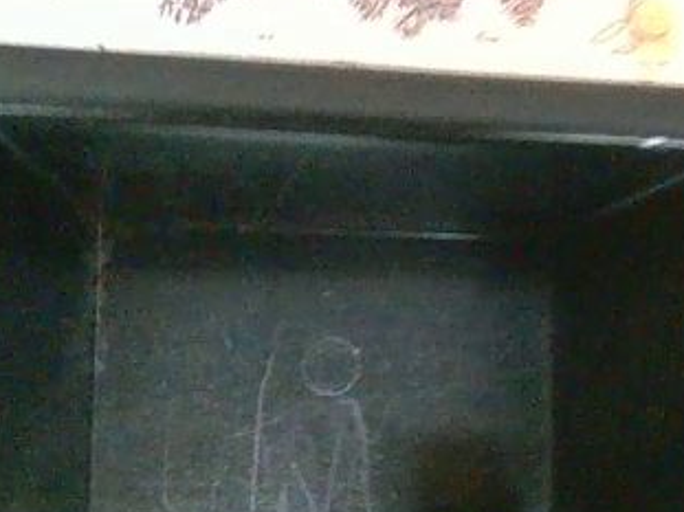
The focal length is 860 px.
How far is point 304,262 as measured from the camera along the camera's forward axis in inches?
7.34

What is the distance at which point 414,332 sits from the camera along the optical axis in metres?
0.186

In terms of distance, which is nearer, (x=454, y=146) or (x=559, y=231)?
(x=454, y=146)

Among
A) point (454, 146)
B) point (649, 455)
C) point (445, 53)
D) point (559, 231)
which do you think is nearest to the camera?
point (454, 146)

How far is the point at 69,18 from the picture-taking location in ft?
0.630

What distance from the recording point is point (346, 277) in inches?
7.35

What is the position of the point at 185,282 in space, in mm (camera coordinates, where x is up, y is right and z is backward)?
(-6, -33, -184)

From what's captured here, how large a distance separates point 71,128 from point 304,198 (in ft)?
0.168

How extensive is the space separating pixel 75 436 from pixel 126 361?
0.067 feet

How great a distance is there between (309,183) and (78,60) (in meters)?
0.044

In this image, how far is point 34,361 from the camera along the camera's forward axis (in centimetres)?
13.7

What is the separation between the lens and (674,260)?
133 mm

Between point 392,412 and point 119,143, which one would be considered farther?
point 392,412

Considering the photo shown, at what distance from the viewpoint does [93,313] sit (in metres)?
0.180

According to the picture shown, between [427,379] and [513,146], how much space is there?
0.262 feet

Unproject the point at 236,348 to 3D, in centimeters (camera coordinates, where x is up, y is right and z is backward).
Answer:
(-2.0, -2.2, -18.3)

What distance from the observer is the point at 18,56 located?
0.110m

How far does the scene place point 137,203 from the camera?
0.524 ft

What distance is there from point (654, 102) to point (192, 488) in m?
0.119

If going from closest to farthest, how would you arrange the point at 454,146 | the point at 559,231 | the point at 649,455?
the point at 454,146 < the point at 649,455 < the point at 559,231

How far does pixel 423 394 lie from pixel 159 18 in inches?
3.96

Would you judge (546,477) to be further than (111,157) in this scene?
Yes

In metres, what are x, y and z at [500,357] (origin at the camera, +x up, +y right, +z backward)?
(-0.022, 0.035, -0.187)
